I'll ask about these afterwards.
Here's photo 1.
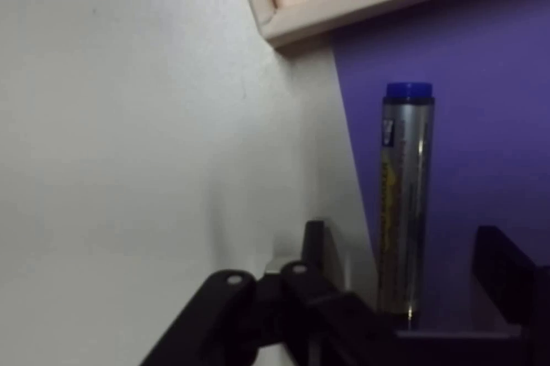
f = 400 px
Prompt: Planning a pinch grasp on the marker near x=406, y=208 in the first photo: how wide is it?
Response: 0.7 inches.

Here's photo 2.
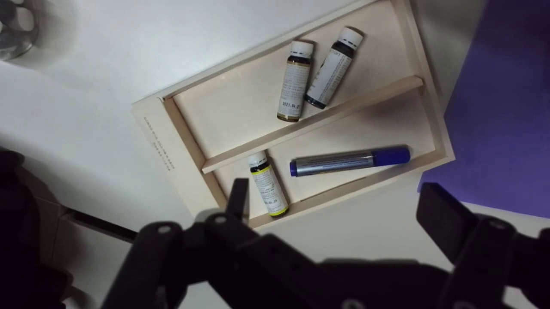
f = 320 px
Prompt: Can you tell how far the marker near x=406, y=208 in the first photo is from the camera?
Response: 5.9 inches.

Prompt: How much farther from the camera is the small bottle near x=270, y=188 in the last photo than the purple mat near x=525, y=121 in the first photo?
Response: 7.1 inches.

